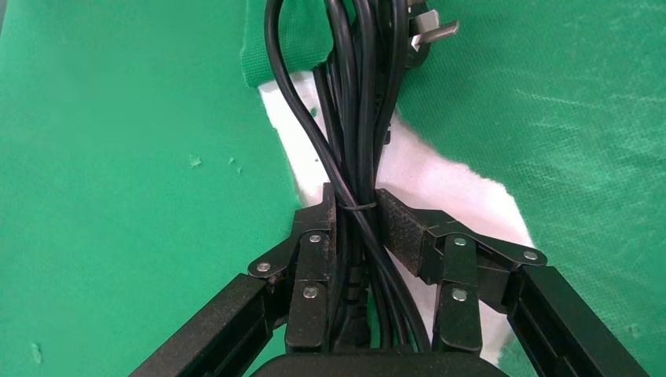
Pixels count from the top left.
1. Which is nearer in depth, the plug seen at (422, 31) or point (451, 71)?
The plug seen at (422, 31)
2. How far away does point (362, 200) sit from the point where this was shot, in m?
0.149 m
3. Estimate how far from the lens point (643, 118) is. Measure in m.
0.143 m
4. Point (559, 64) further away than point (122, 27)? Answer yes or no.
No
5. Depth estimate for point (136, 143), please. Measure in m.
0.216 m
